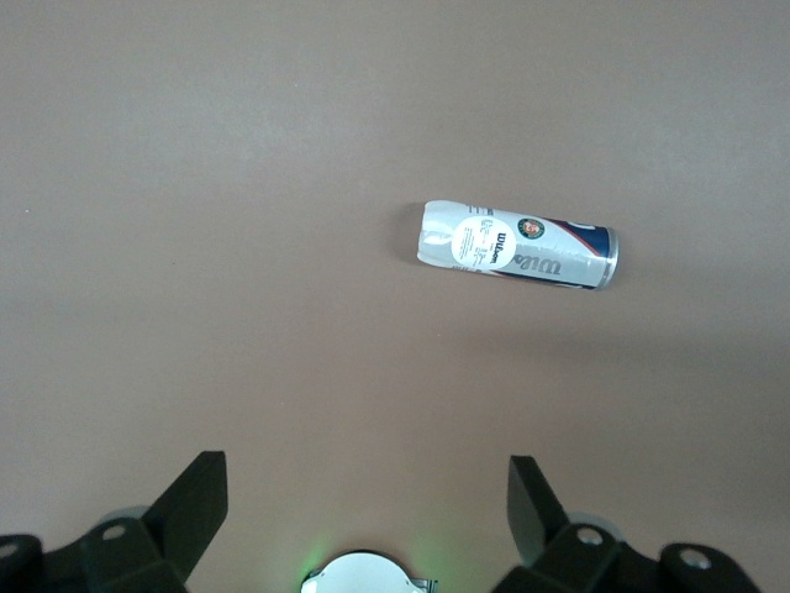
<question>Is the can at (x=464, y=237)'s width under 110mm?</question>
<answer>Yes</answer>
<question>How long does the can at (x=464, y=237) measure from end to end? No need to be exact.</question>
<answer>217mm</answer>
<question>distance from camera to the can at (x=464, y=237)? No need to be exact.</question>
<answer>519mm</answer>
